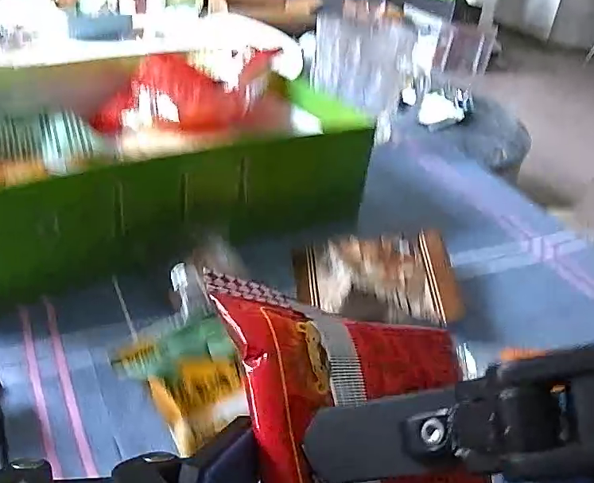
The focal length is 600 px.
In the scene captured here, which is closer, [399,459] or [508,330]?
[399,459]

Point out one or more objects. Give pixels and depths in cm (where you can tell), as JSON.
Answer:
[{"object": "red snack bag", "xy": [383, 385]}, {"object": "green box", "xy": [139, 227], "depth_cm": 29.4}]

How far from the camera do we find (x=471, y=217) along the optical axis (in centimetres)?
40.6

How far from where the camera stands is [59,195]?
259 millimetres

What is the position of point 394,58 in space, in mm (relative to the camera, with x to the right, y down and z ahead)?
(72, -144, 448)

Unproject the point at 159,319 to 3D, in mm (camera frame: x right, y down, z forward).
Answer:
(-66, 36, 278)

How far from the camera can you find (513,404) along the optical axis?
7.7 centimetres

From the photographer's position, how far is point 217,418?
0.218 metres

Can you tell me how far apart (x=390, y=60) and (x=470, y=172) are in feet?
0.372

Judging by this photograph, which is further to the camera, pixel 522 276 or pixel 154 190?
pixel 522 276

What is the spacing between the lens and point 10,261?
25.9 cm

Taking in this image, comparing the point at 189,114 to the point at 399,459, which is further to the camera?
the point at 189,114

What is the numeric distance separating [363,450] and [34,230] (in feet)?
0.684

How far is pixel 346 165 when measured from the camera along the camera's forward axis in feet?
1.160

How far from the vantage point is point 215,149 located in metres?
0.297

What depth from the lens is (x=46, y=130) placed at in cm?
36.5

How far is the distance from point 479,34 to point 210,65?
2640 millimetres

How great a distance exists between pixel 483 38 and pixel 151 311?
286.8cm
